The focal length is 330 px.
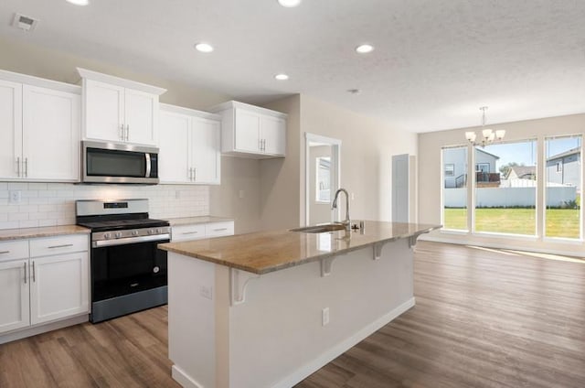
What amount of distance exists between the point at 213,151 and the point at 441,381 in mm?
3508

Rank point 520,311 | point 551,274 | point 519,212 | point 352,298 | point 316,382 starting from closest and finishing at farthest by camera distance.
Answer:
point 316,382
point 352,298
point 520,311
point 551,274
point 519,212

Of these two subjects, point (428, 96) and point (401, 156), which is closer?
point (428, 96)

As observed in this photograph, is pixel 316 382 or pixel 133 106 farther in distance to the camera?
pixel 133 106

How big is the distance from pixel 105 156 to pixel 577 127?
7876mm

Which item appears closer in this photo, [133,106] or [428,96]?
[133,106]

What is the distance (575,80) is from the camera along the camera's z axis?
4258mm

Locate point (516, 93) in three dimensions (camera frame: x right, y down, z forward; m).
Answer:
(3.30, -1.47, 4.82)

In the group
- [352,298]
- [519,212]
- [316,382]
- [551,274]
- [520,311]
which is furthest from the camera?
[519,212]

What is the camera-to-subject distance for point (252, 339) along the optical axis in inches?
73.7

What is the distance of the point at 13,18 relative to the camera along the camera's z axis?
2.72m

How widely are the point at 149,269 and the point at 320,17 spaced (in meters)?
2.92

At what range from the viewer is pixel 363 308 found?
280 centimetres

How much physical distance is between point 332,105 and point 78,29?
11.8 feet

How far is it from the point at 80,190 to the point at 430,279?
450 centimetres

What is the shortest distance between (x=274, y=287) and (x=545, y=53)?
12.1 feet

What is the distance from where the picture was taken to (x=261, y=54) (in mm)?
3436

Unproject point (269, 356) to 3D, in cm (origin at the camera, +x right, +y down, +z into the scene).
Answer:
(-14, 98, 197)

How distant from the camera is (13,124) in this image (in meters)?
2.85

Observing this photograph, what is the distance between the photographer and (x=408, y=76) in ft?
13.5

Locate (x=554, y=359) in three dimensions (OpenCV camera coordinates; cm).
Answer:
(195, 123, 244)

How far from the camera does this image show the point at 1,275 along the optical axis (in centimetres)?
261

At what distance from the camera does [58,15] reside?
267 cm
